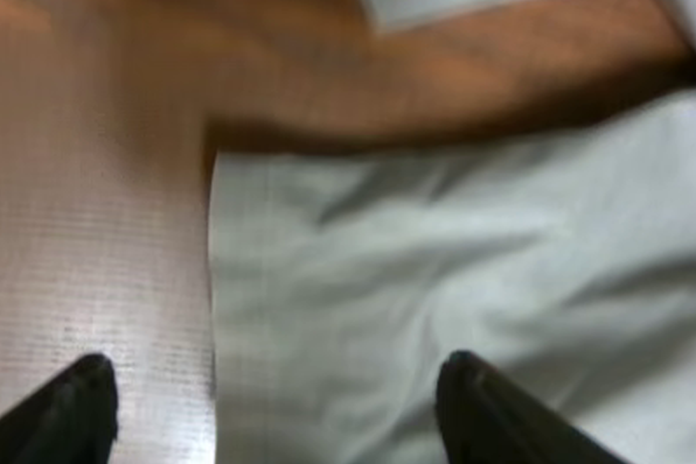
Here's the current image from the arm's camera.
<question>Euclidean distance, fingertips → the cloth at (607,253)?</question>
<answer>7.1 inches.</answer>
